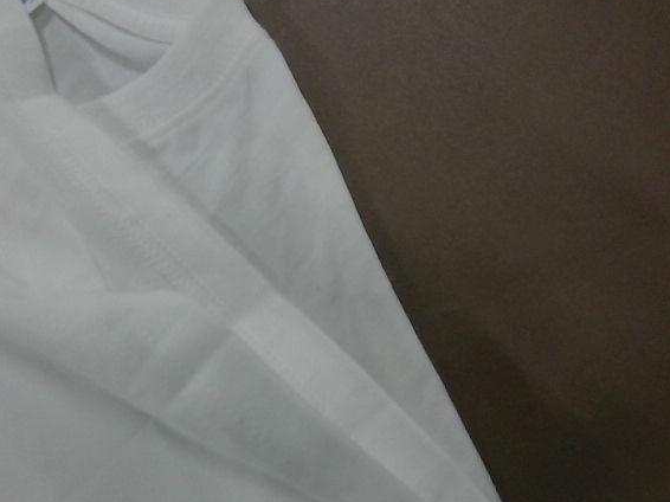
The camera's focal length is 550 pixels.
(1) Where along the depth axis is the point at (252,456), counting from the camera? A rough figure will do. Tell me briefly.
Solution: It's about 17 cm away.
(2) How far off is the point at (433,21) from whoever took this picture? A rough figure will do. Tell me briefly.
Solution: Its depth is about 17 cm.
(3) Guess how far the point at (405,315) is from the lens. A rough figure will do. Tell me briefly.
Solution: Estimated at 17 cm.
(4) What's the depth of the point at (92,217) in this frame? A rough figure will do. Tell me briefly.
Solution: 19 cm or so.
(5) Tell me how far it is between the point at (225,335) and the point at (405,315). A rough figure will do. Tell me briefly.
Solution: About 6 cm apart.
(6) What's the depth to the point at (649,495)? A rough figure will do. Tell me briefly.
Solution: Somewhere near 14 cm.
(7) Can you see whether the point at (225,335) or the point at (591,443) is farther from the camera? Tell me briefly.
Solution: Farther: the point at (225,335)
